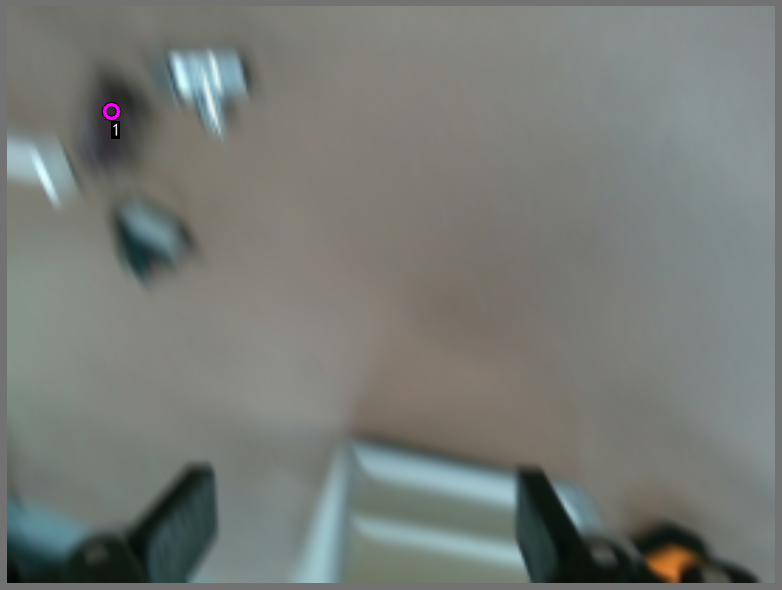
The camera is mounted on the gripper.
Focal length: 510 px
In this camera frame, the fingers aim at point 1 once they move up.
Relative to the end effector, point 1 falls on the left.
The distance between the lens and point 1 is 323 millimeters.
